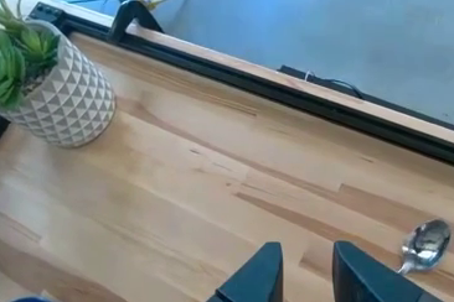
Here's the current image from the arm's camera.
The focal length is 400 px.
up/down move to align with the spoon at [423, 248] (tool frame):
Down: 6.3 inches
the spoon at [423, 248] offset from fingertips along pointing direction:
11.7 inches
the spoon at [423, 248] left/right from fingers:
Right: 6.1 inches
